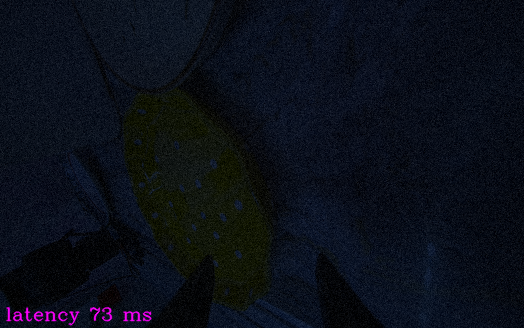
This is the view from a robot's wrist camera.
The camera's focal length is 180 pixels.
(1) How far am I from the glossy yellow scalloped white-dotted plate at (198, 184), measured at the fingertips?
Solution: 3.9 in
